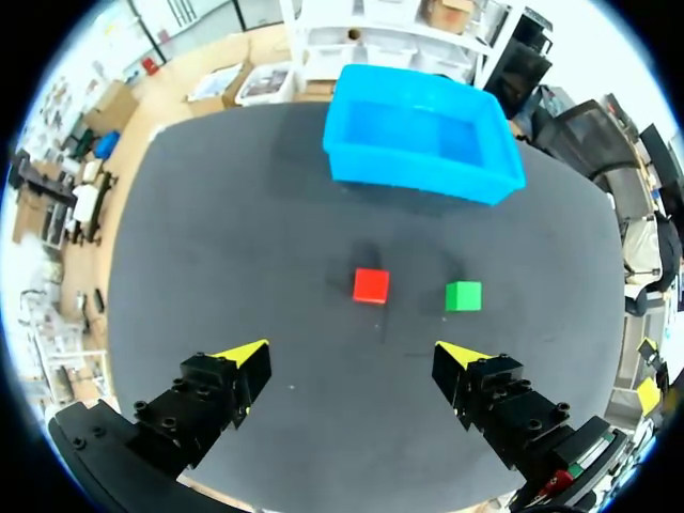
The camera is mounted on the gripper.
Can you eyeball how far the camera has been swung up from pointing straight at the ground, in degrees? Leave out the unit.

11

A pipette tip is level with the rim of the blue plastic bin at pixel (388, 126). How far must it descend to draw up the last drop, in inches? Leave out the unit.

3

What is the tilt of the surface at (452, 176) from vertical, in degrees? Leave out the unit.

7

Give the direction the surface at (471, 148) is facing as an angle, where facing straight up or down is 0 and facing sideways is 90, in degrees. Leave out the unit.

4

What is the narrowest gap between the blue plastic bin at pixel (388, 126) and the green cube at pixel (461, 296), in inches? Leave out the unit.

4

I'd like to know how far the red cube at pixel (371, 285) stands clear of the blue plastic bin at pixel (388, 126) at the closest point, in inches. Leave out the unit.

4

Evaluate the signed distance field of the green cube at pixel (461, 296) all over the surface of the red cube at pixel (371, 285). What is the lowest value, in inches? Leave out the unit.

3

